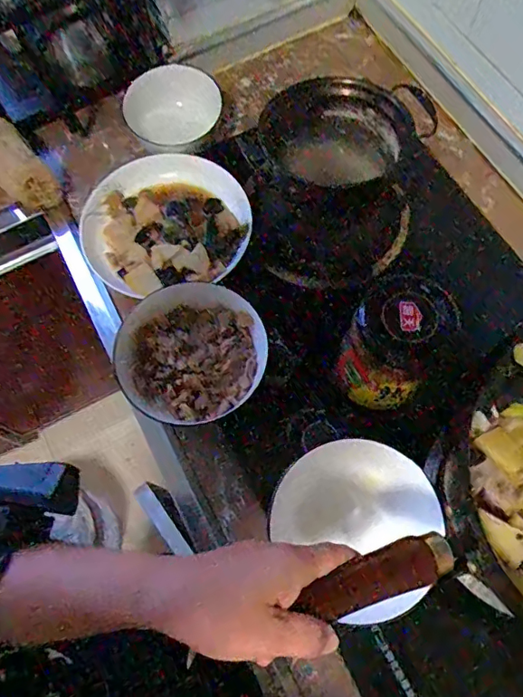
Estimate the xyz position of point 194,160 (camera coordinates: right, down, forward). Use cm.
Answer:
(-8.4, -23.6, 64.1)

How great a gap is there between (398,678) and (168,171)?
628 millimetres

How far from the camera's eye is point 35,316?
2.725 feet

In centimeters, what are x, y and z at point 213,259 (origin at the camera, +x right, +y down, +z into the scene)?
(-5.6, -10.4, 59.6)

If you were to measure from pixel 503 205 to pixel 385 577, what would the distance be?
0.54 m

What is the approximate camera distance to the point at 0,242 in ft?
2.28

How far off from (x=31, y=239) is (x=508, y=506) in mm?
668

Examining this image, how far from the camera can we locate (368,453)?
0.47 metres

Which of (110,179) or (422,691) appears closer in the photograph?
(422,691)

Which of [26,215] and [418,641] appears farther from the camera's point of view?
[26,215]

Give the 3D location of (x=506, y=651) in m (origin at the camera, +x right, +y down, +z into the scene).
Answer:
(0.231, 0.286, 0.481)

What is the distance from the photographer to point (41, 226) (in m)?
0.73

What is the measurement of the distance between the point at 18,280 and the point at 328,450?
0.56 meters

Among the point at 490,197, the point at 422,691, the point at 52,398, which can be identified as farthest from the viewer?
the point at 52,398

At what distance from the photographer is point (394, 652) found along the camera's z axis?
0.48 metres

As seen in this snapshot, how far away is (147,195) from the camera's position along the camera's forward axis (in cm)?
65.2

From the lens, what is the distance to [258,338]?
537 mm

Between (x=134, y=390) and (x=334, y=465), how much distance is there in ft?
0.70

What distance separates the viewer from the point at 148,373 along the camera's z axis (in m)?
0.52

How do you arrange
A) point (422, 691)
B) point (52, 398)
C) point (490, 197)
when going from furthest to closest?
1. point (52, 398)
2. point (490, 197)
3. point (422, 691)

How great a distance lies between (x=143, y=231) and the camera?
2.028ft

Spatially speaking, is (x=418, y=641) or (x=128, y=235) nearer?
(x=418, y=641)

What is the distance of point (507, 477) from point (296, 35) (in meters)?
0.72
